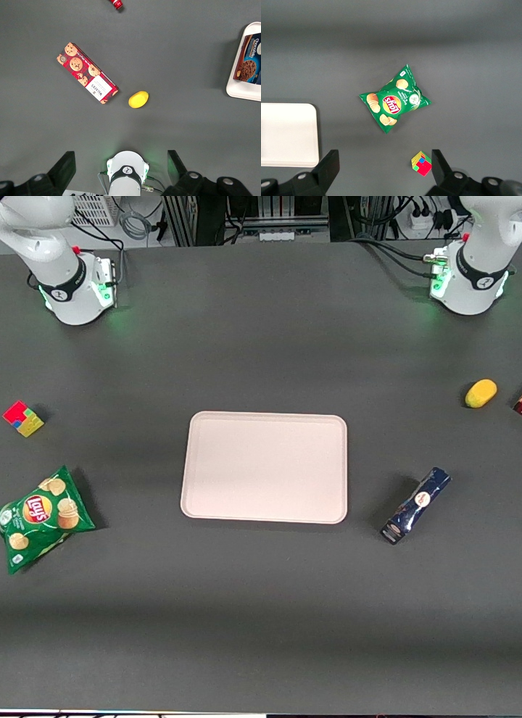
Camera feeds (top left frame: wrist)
Is the gripper pointing at the lemon @ (138, 99) tightly enough, meaning within 1 in? no
Compute the distance along the gripper's forward axis from the finger tips to the lemon @ (138, 99). Tell me briefly. The along-axis distance from the fingertips to the lemon @ (138, 99) works out to 17.0 in.
